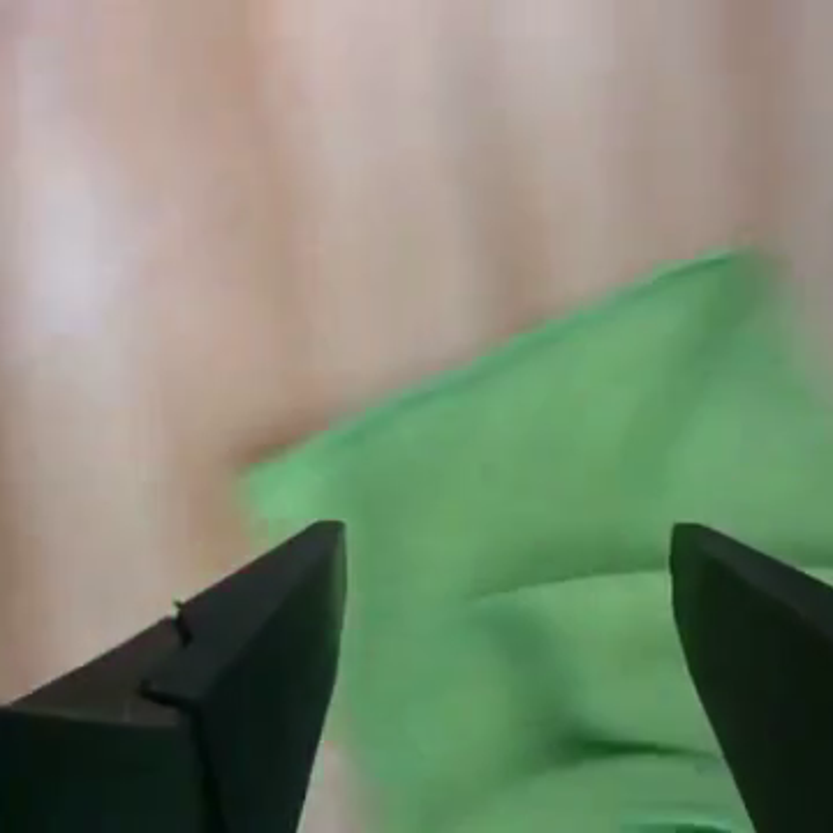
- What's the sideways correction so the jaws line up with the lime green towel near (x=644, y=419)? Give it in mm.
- 45 mm right, roughly.
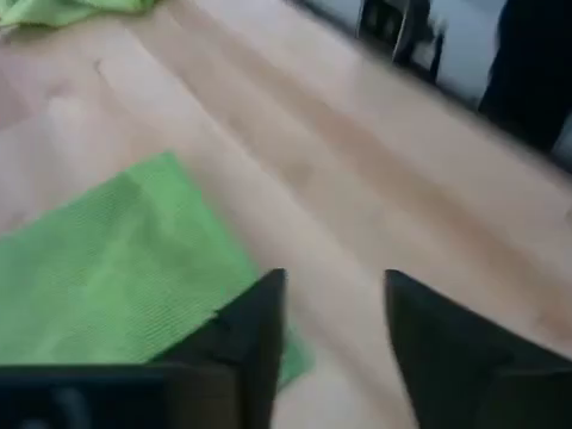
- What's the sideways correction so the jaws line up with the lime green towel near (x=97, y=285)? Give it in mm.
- 121 mm left, roughly.
